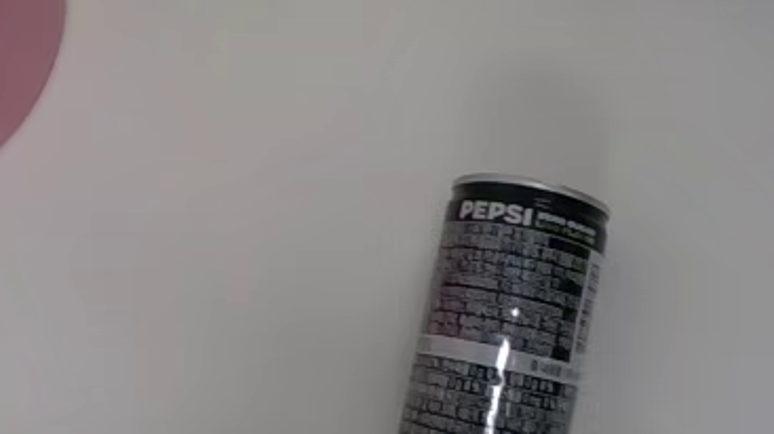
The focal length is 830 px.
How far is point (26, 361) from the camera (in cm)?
33.4
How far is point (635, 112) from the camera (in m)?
0.290
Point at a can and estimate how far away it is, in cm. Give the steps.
Location: (494, 382)
Edge pixels: (418, 340), (577, 371)
Apparent span = √((577 − 418)² + (371 − 340)²) = 162 px
Real span ≈ 5.0 cm
Depth = focal length × real span / apparent span = 830 × 5.0 / 162 = 25.6 cm
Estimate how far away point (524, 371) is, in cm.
24.1
